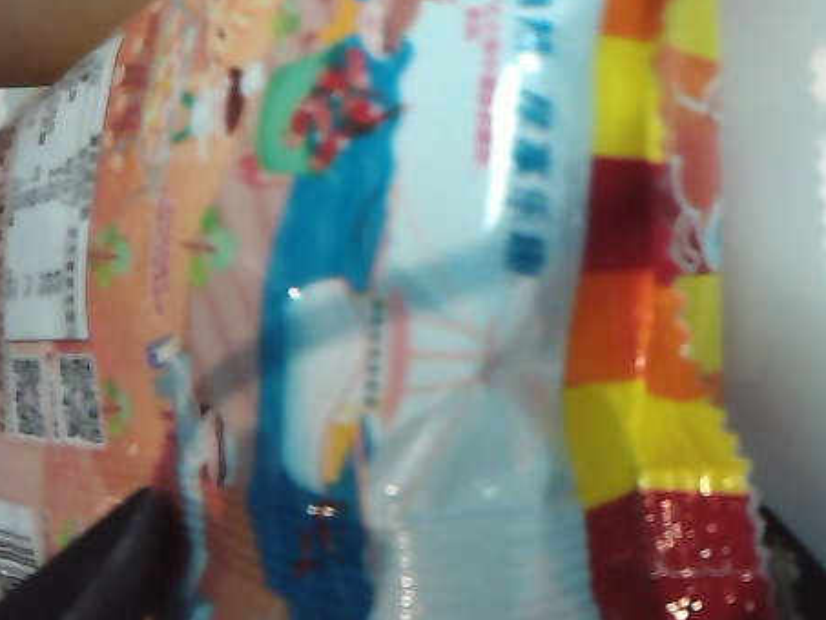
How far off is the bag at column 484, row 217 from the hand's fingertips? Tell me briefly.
4.4 cm, roughly.
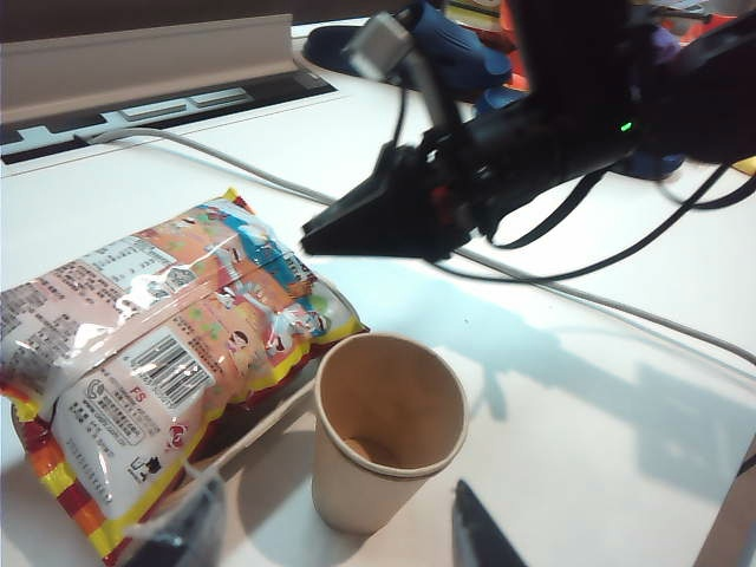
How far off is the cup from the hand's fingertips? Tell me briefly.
22.9 cm, roughly.
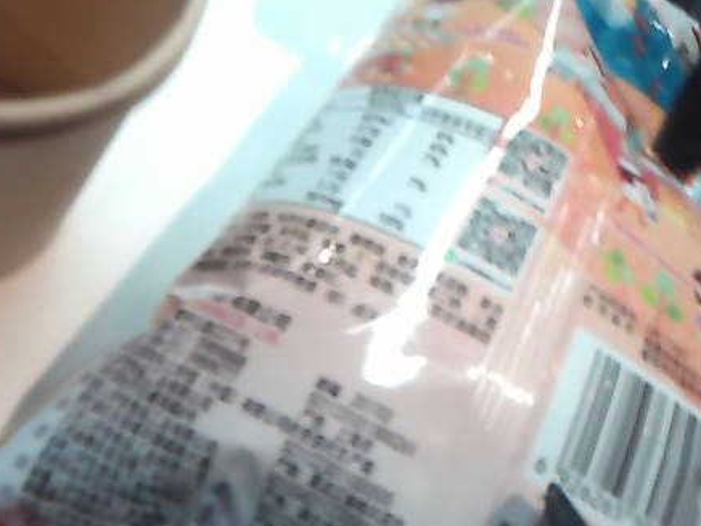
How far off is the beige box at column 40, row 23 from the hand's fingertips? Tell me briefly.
13.3 cm, roughly.
